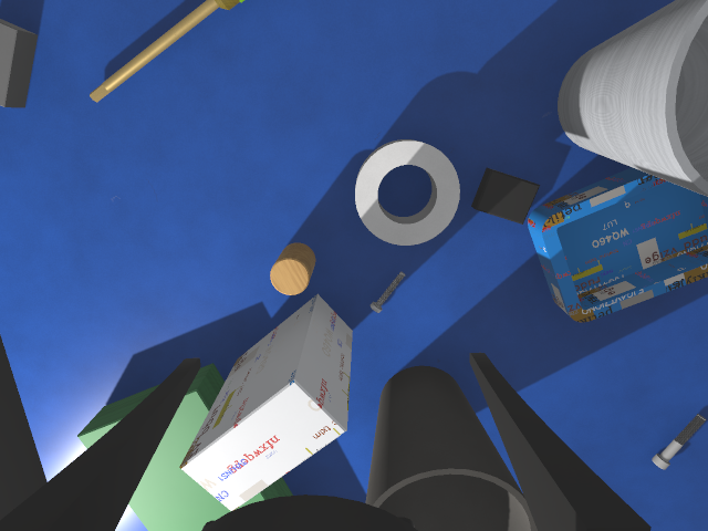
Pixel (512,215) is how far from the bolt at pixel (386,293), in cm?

around 8.5 cm

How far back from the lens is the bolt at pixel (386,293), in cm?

around 26.9 cm

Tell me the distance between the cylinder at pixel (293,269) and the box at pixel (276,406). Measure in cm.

around 7.6 cm

